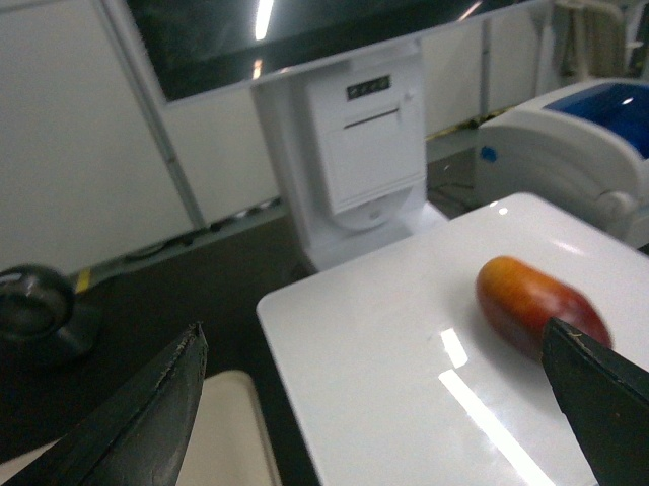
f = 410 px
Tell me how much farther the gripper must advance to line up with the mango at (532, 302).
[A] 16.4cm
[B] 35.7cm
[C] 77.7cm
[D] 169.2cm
A
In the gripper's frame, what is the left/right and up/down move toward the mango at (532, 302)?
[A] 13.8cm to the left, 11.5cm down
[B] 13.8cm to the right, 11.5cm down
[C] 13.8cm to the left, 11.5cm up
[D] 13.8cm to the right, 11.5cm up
B
